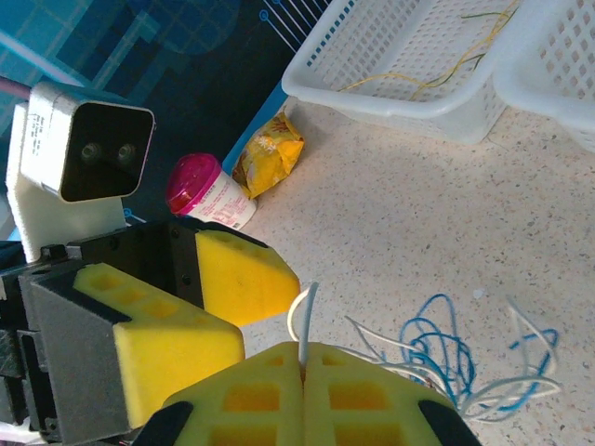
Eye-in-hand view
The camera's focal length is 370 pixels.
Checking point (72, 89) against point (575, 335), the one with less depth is point (72, 89).
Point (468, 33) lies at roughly 41.9 centimetres from the camera.
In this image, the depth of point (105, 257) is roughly 15.9 centimetres.
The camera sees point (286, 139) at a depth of 49.7 centimetres.
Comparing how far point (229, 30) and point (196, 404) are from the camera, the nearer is point (196, 404).
